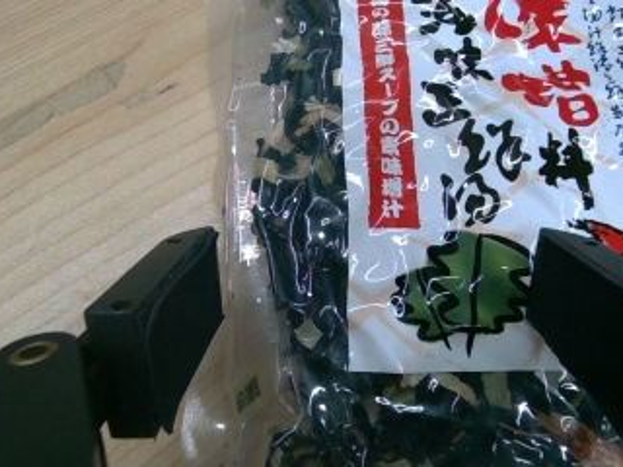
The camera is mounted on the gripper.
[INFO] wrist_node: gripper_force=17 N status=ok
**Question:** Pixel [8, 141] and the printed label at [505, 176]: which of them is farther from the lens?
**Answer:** Pixel [8, 141] lies farther out.

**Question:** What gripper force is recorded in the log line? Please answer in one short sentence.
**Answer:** The recorded gripper force is 17 N.

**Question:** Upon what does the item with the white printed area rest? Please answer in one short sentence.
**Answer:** It rests on a light-coloured wooden surface.

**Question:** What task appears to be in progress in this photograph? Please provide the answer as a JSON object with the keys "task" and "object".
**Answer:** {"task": "positioning a gripper to grasp an item", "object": "clear plastic package of dark dried food"}

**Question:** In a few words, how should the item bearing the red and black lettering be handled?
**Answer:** Gently, without puncturing it.

